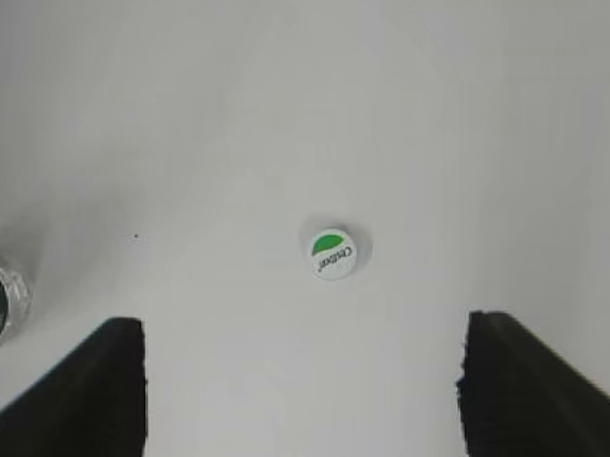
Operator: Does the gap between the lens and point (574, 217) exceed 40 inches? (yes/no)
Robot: No
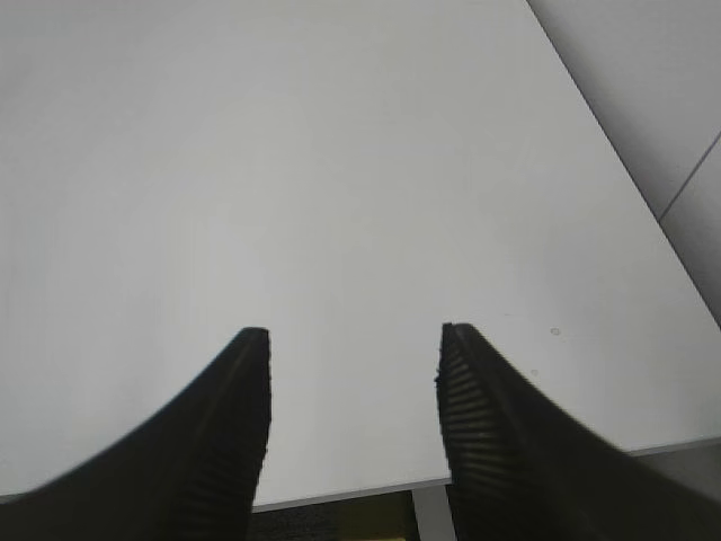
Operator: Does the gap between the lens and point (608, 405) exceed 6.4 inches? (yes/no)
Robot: Yes
